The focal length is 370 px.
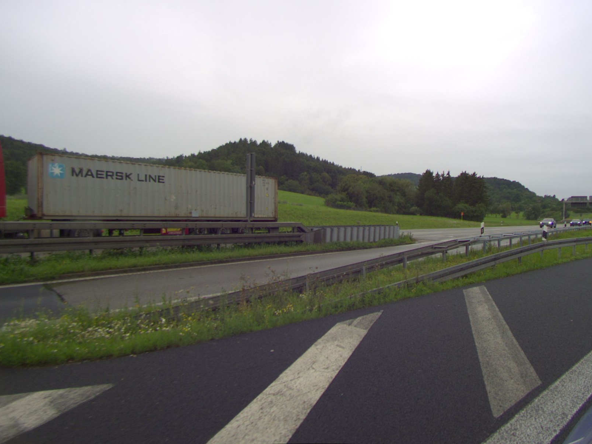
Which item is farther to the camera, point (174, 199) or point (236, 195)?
point (236, 195)

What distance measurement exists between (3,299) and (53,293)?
0.73 m

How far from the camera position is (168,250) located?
12.3m

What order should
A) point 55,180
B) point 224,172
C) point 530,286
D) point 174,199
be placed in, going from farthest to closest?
point 224,172 → point 174,199 → point 55,180 → point 530,286

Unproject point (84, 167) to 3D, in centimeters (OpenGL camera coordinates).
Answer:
(-894, 220, -1598)

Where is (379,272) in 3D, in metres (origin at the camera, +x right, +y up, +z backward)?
(1.87, -1.09, -8.16)

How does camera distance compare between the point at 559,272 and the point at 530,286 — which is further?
the point at 559,272

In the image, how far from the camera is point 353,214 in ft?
156

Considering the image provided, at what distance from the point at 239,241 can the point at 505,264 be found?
29.5 feet

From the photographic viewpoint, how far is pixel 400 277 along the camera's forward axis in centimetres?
818

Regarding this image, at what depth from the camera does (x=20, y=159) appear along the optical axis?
47.5 feet

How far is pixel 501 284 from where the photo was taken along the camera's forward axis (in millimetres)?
8260

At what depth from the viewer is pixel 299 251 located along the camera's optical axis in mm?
14301

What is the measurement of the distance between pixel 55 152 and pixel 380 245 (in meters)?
14.7

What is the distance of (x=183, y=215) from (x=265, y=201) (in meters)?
5.28

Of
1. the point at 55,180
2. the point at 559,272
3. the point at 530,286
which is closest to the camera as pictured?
the point at 530,286

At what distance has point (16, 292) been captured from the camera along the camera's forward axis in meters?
7.32

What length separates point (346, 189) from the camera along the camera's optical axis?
259 ft

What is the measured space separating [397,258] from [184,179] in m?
12.7

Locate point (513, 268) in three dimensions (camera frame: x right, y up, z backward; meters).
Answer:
(6.50, -1.32, -10.66)

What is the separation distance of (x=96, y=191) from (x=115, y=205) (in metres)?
0.97

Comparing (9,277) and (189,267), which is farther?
(189,267)

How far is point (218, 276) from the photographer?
9.04 meters
